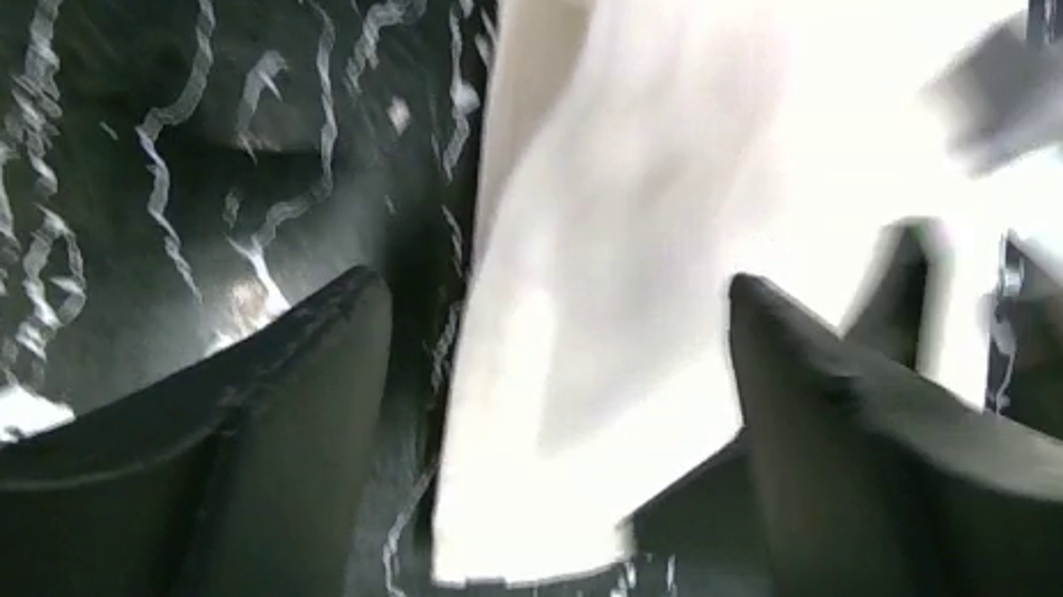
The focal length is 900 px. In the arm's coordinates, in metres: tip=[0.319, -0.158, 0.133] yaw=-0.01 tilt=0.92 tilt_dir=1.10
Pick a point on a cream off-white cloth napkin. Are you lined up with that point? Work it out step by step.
Cream off-white cloth napkin: pixel (724, 35)
Going straight down, the gripper lands at: (345, 215)
Gap right in the picture ~ 0.134 m
Gap up in the picture ~ 0.058 m
Picture right, in the arm's axes = (cos(yaw), sin(yaw)) = (cos(-0.01), sin(-0.01)) = (1.000, -0.010)
Picture up, in the arm's axes = (-sin(yaw), cos(yaw)) = (0.010, 1.000)
Move = gap right * picture right + gap up * picture up = 0.134 * (1.000, -0.010) + 0.058 * (0.010, 1.000) = (0.135, 0.057) m
Goal = tip + move = (0.319, -0.158) + (0.135, 0.057) = (0.454, -0.101) m
Distance to move = sqrt(0.135**2 + 0.057**2) = 0.147 m
Lined up (within 0.02 m)? 0.147 >= 0.02, so no
